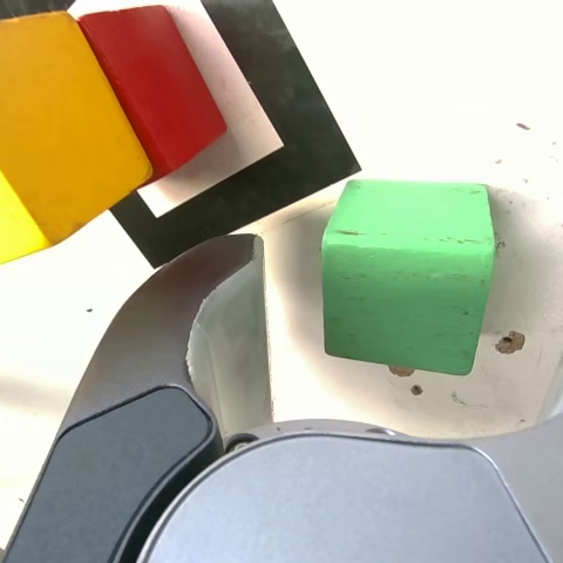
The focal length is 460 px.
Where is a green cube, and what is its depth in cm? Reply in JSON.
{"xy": [407, 245], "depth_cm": 11.0}
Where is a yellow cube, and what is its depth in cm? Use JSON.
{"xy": [13, 146], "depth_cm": 8.4}
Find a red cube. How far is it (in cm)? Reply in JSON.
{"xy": [141, 52], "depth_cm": 11.8}
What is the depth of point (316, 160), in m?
0.145
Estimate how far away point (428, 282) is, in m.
0.112
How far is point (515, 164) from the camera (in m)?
0.127
